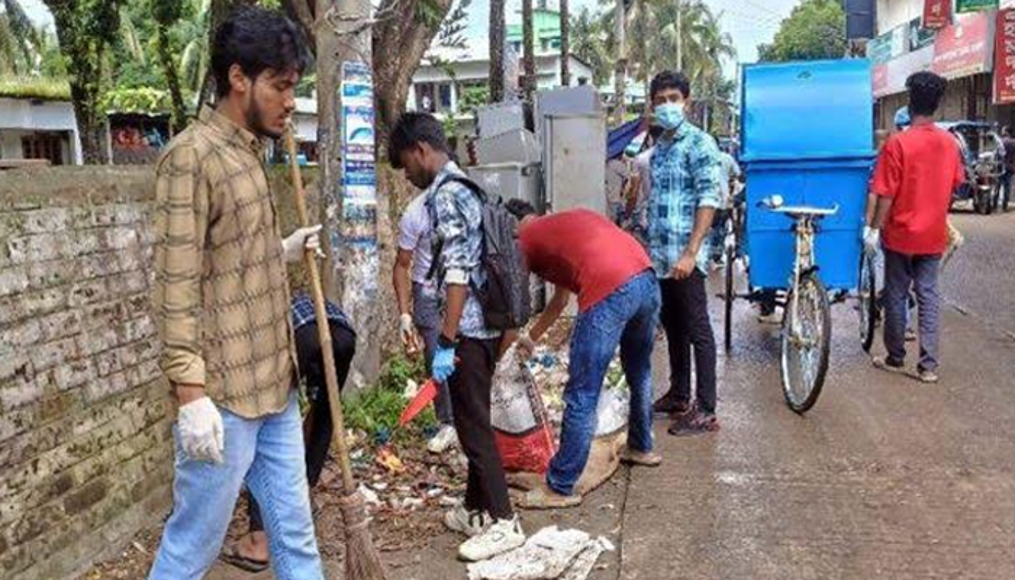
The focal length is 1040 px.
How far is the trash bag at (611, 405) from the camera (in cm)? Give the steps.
Edges: (614, 385), (610, 434)
Actual span ~ 24.9 cm
Span in pixels = sqrt((614 - 610)**2 + (434 - 385)**2) = 49 px
Distance = focal length * actual span / span in pixels = 1040 * 24.9 / 49 = 528.5 cm
